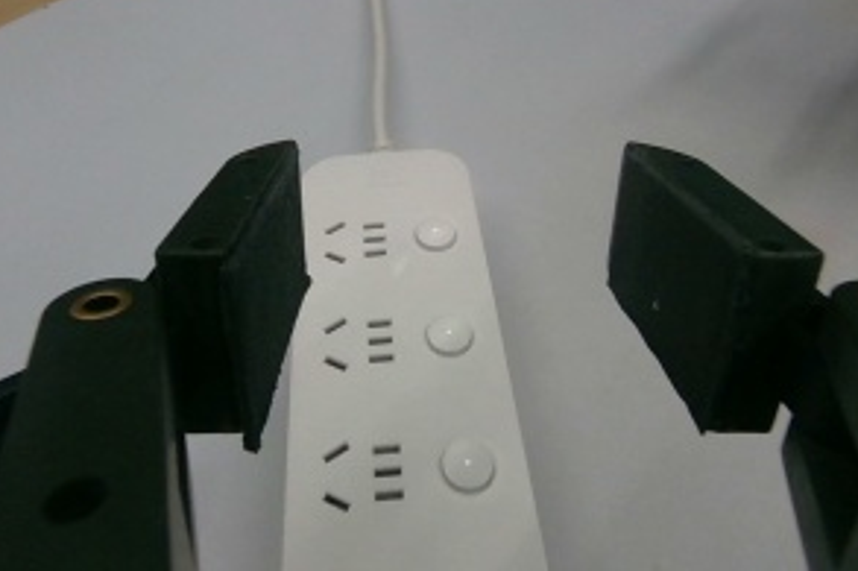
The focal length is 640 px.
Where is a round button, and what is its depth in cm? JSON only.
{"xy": [469, 464], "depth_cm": 17.8}
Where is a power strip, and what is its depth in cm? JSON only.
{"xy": [408, 487], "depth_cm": 17.5}
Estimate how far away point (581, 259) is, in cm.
26.4
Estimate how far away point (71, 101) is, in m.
0.348
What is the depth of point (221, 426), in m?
0.085
